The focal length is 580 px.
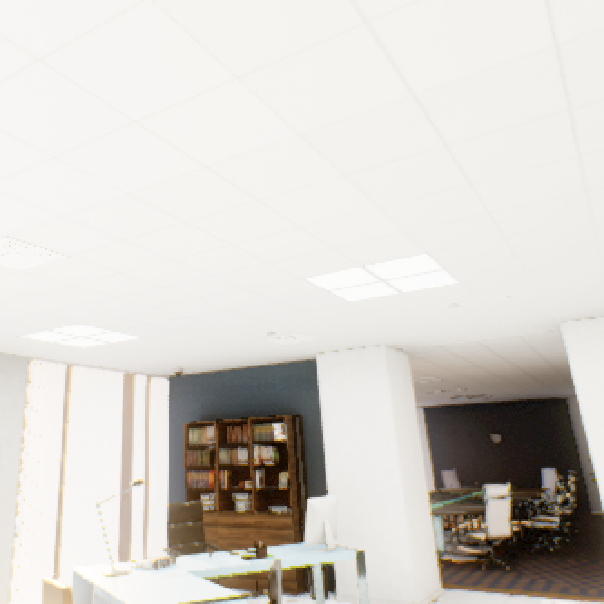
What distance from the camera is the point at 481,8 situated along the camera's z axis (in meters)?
1.86

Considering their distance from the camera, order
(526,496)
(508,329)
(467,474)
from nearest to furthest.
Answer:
(508,329), (526,496), (467,474)

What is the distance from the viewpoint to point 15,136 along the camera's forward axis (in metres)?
2.27

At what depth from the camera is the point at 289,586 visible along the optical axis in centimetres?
792

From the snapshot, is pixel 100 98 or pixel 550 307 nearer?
pixel 100 98

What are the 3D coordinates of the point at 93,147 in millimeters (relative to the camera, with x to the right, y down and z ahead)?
(-937, -693, 2426)

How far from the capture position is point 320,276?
4.66 m

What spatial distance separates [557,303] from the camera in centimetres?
616

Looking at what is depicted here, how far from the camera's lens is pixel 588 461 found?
707 inches

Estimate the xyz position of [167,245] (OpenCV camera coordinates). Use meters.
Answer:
(-0.90, -0.38, 3.72)

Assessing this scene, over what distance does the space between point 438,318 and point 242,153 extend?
14.1ft

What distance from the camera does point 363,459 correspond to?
7.83 m

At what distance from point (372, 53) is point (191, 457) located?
795cm

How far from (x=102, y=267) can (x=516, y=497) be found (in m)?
11.2

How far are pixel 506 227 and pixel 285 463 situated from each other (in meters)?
5.75

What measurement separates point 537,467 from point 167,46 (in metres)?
18.7

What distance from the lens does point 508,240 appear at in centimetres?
414

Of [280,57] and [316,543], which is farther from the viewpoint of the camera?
[316,543]

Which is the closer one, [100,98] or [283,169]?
[100,98]

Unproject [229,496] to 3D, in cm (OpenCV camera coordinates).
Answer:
(-115, 282, 887)

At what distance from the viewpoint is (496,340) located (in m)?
8.06

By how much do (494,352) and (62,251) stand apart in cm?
705

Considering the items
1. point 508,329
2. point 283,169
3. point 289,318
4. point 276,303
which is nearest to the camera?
point 283,169
